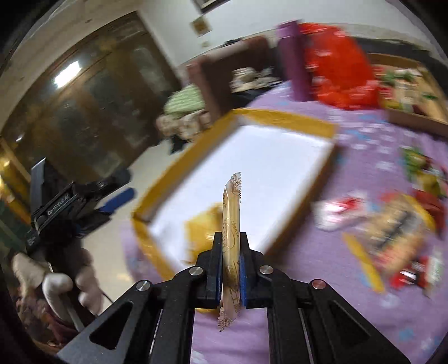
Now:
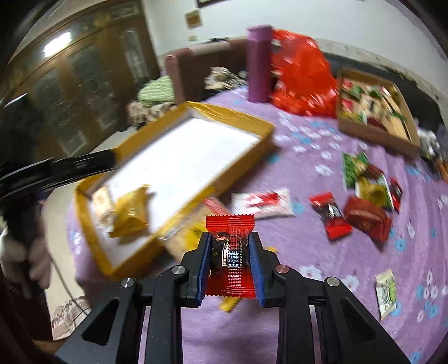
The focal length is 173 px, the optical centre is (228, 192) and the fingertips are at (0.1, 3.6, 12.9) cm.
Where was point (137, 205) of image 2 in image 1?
[214, 227]
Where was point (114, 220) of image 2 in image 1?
[190, 246]
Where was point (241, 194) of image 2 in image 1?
[320, 202]
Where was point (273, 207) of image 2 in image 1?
[357, 213]
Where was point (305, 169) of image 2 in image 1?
[370, 167]
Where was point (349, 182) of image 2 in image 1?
[408, 176]
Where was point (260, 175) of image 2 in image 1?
[332, 179]
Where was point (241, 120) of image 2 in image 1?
[297, 123]
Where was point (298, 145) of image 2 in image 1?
[356, 142]
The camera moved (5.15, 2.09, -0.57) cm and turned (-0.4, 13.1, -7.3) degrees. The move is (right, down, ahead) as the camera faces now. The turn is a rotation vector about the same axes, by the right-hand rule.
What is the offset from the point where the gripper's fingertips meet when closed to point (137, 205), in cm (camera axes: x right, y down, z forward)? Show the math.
Same point in image 1: (214, 227)
Lens distortion: too large to triangulate
Depth ≈ 20.1 cm
Right of the camera ≈ -11.7 cm
Down from the camera ≈ 1.7 cm
From the fingertips = (right, down, depth) - fingertips = (-11.7, 1.7, 20.1) - (0.1, 3.6, 12.9) = (-11.8, -1.9, 7.2) cm
Between the fingers? no
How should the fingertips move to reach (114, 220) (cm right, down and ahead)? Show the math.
Same point in image 1: (190, 246)
Lens distortion: too large to triangulate
Depth ≈ 18.6 cm
Right of the camera ≈ -14.7 cm
Down from the camera ≈ 3.6 cm
From the fingertips = (right, down, depth) - fingertips = (-14.7, 3.6, 18.6) - (0.1, 3.6, 12.9) = (-14.8, 0.0, 5.7) cm
Between the fingers? no
